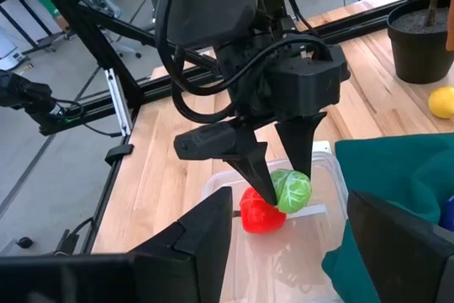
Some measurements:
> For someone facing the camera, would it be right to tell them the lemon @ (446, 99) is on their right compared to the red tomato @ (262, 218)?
no
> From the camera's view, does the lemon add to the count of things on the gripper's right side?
yes
